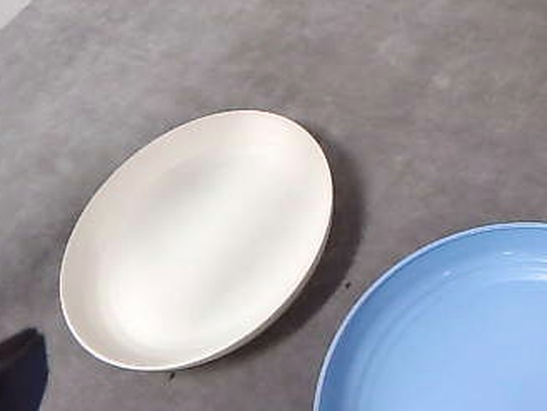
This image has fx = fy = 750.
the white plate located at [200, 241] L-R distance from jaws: left by 83 millimetres
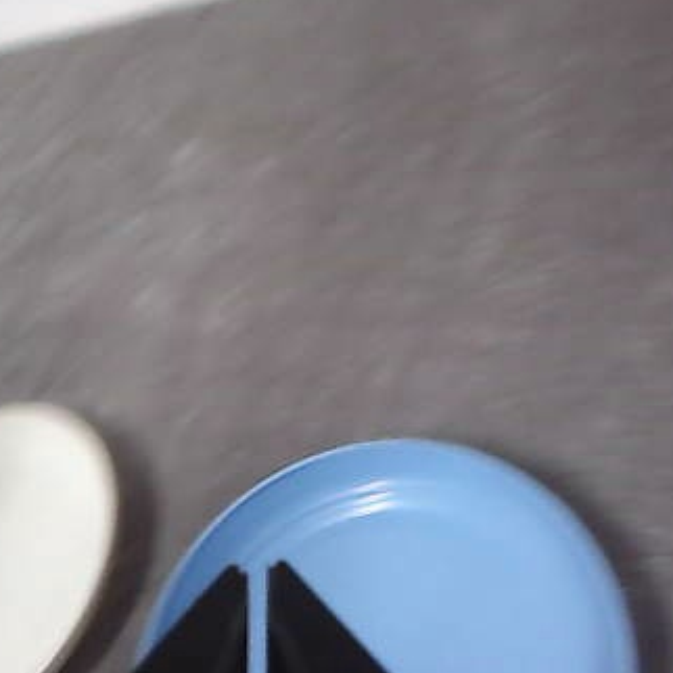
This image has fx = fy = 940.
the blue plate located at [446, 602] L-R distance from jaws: right by 78 millimetres
